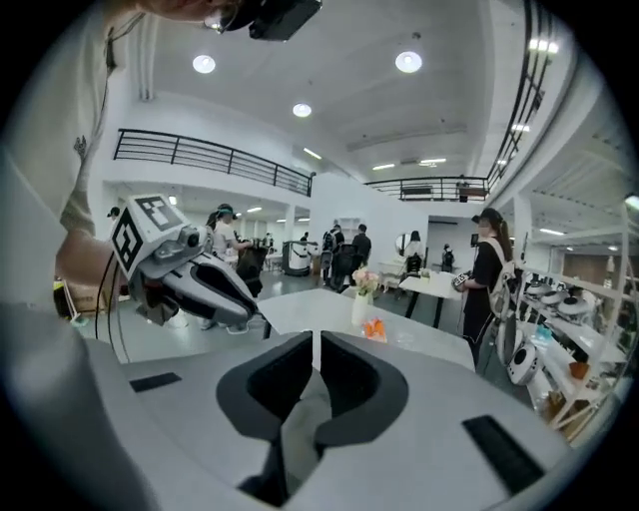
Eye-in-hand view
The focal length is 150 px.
The depth of the mezzanine railing at (210, 156) exceeds that of the white table at (310, 305) by one hundred eighty-one centimetres.
The depth gap between pixel (409, 214) and the farther pixel (370, 219) is fifty-nine centimetres.
The estimated depth of pixel (267, 154) from the camera is four hundred twenty-seven centimetres.
The range from the camera to pixel (422, 133) is three hundred ninety-seven centimetres.
The distance between the camera and pixel (340, 139) comes out to five hundred thirty-eight centimetres.
As the crow flies, the mezzanine railing at (210, 156) to pixel (340, 139) is five hundred eleven centimetres.
From the viewpoint of this photo, pixel (212, 148) is two hundred eighty-three centimetres away.
